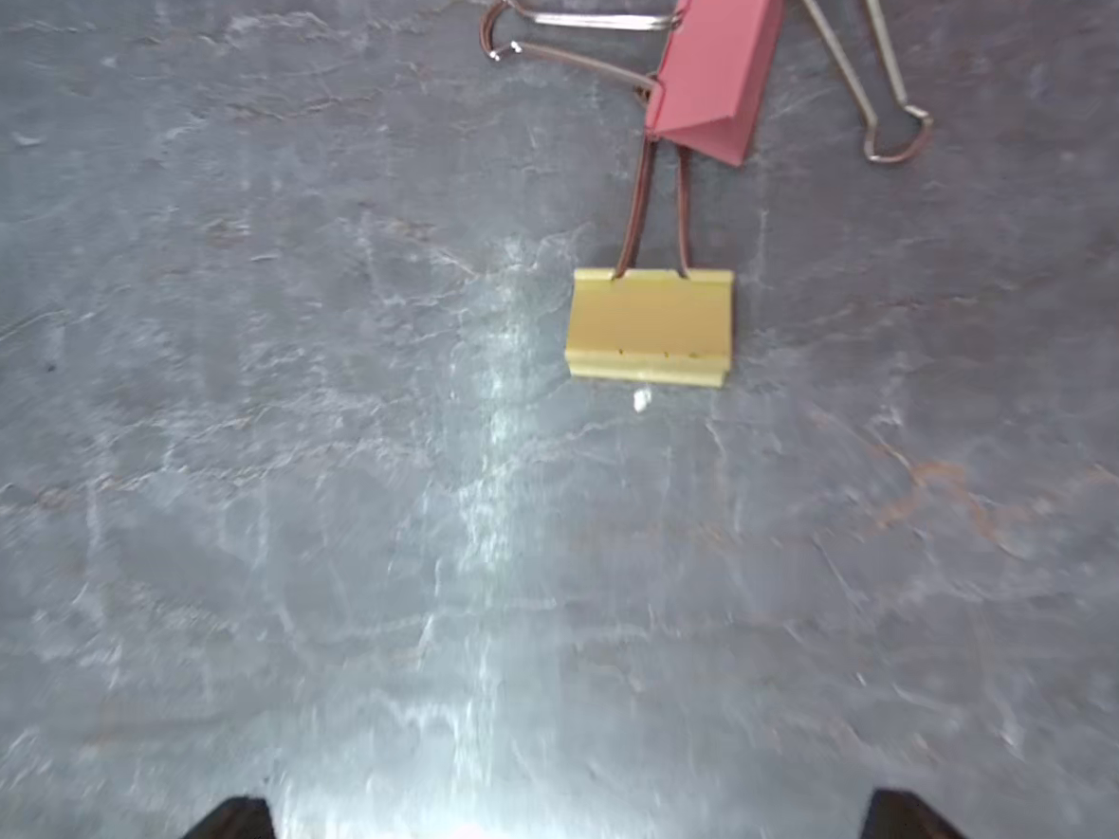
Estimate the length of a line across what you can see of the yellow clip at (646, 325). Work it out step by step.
Physical span ≈ 5.0 cm
Edges: (569, 322), (733, 329)
Span in the image = √((733 - 569)² + (329 - 322)²) = 164 px
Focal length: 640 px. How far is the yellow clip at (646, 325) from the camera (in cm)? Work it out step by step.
Distance = focal length × physical span / span in the image = 640 × 5.0 / 164 = 19.5 cm
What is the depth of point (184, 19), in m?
0.237
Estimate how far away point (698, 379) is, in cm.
21.2
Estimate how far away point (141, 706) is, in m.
0.244
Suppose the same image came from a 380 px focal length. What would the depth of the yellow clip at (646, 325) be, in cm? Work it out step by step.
Distance = focal length × physical span / span in the image = 380 × 5.0 / 164 = 11.6 cm
